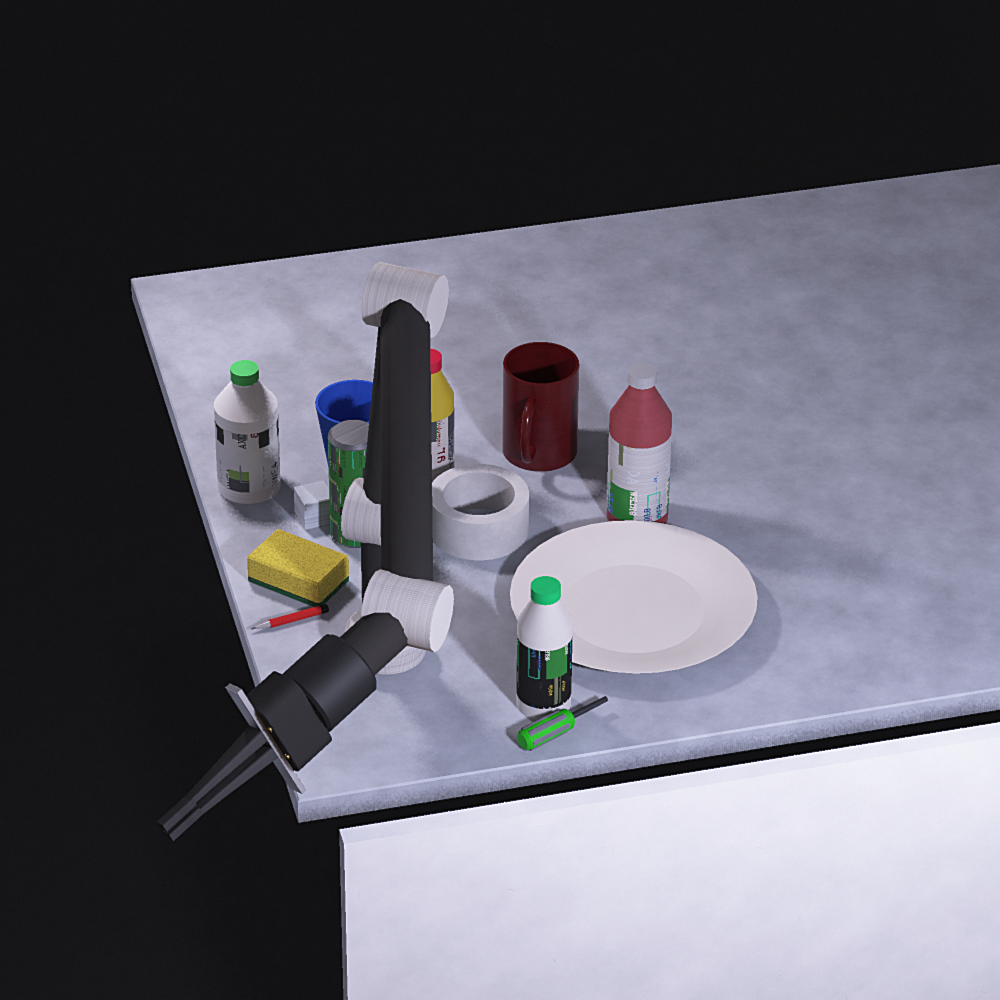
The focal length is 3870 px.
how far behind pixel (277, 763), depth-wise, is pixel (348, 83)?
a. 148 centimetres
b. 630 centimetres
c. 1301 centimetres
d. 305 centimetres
d
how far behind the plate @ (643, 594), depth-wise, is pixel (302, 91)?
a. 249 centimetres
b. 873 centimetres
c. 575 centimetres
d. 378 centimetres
a
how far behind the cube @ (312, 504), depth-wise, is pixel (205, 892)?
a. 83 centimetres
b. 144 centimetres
a
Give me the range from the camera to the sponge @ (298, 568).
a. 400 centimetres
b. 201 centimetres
a
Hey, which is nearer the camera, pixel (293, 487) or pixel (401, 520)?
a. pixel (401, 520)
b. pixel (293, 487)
a
